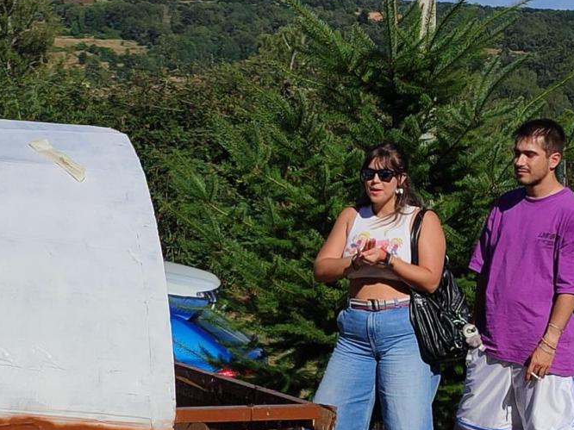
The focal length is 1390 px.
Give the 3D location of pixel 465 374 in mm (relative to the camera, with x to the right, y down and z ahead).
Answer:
(823, 738, 6511)

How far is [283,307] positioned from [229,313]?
432mm

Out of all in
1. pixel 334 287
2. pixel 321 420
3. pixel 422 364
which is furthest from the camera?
pixel 334 287

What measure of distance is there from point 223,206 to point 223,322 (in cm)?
71

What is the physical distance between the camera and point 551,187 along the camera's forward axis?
6.04 m

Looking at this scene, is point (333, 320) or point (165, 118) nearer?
point (333, 320)

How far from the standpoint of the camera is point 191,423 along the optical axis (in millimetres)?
3552

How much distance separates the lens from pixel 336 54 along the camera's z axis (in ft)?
25.6

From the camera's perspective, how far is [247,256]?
764 cm

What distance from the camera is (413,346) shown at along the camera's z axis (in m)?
5.73

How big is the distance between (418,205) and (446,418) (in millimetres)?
2423

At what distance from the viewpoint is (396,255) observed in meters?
5.66

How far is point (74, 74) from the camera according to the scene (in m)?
20.5

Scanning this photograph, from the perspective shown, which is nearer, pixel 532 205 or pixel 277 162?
pixel 532 205

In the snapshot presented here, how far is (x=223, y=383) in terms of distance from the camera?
432 cm

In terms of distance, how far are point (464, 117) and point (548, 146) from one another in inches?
69.6

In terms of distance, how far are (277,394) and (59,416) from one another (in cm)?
82

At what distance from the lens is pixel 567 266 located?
588cm

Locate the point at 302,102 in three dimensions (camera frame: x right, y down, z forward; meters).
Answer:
(0.08, -0.63, 8.03)

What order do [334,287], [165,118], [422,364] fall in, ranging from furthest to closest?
[165,118] → [334,287] → [422,364]

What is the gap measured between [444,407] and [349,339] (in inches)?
84.1

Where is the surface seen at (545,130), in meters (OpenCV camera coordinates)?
(1.07, -0.34, 5.95)

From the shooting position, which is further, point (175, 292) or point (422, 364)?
point (175, 292)
